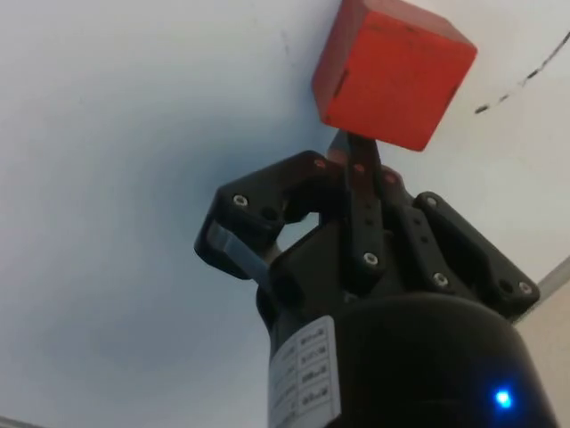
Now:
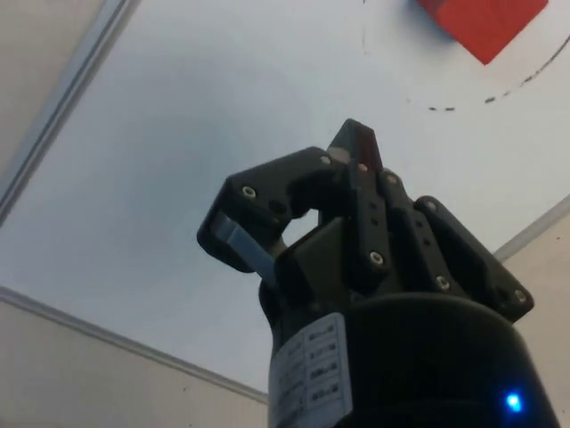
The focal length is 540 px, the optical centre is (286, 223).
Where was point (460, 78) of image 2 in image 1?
hidden
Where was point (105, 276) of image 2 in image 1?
[33, 373]
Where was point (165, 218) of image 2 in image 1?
[85, 302]
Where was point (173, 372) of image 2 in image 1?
out of view
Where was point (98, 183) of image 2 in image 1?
out of view
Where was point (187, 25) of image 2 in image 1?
[43, 66]
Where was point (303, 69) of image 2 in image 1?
[213, 104]
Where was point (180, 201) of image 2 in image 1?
[97, 280]
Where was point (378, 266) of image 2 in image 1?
moved
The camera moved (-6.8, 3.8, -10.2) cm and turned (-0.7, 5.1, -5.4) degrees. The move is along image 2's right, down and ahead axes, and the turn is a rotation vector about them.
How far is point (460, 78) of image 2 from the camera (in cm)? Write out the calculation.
In image 1: hidden, so can't triangulate
Estimated depth ≈ 39.4 cm
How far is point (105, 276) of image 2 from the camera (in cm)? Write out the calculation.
In image 1: (33, 373)
Lens distortion: small
With the camera's turn undone = (33, 373) rotated by (0.7, -5.1, 5.4) degrees = (-41, 345)
Shift in x = -41 − 105 = -146 px
Pixels from centre = -41 − 286 = -327 px
Depth = (focal length × move right − pixels from centre × move ahead) ÷ shift = (540 × (-6.8) − (-327) × (-10.2)) ÷ (-146) = (-3672 − 3335.4) ÷ (-146) = -7007.4 ÷ (-146) = 48.0 cm
